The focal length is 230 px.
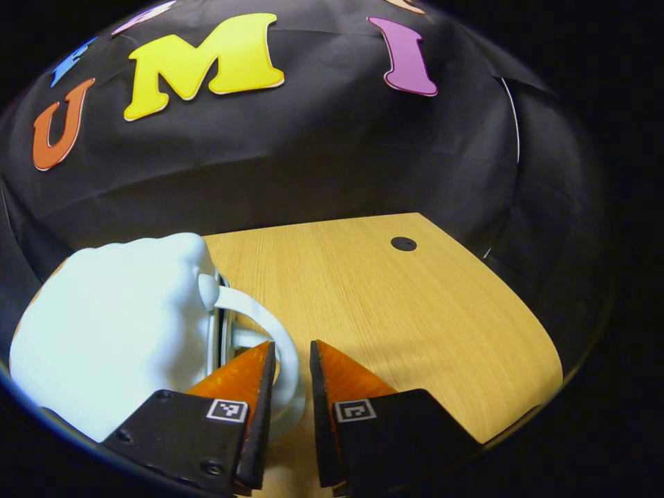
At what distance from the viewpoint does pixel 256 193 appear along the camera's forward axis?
1.341ft

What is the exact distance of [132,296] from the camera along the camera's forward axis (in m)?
0.09

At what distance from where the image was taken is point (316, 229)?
0.47 metres

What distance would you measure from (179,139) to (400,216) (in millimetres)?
532

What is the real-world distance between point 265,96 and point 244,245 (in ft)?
1.11

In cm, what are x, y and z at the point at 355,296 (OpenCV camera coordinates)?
(3.5, 7.7, 30.8)

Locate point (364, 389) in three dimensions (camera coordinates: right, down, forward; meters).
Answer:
(0.018, 0.074, 0.084)

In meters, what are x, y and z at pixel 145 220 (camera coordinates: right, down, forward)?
(-0.413, -0.077, 0.357)

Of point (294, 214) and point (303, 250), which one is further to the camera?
point (294, 214)

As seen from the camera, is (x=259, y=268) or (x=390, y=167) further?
(x=390, y=167)

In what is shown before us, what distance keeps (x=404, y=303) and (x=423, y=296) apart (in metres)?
0.04

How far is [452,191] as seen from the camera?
51.0 centimetres

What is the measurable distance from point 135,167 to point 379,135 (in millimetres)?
520

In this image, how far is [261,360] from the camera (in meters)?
0.11

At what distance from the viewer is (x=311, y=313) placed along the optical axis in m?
0.28

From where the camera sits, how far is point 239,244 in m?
0.41

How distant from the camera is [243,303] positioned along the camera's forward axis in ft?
0.47

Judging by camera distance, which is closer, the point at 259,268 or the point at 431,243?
the point at 259,268

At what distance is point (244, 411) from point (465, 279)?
0.40 meters

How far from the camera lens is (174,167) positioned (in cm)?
31.8

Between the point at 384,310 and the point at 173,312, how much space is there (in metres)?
0.25
